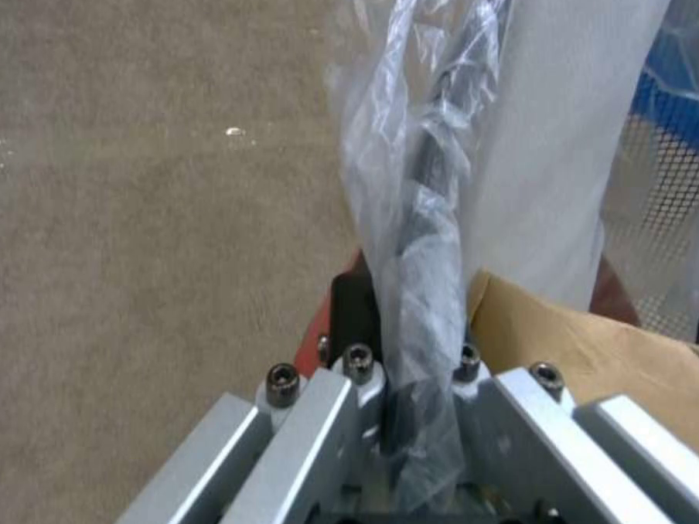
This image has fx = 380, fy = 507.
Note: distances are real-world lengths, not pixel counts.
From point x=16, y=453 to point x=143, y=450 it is 10.4 centimeters.
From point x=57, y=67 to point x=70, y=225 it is 19.3 centimeters.
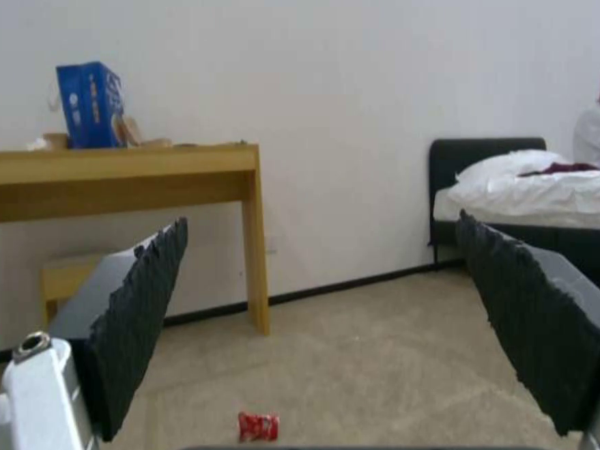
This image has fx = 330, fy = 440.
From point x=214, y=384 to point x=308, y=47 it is 181.8 centimeters.
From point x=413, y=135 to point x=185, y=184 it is 183.6 centimeters.
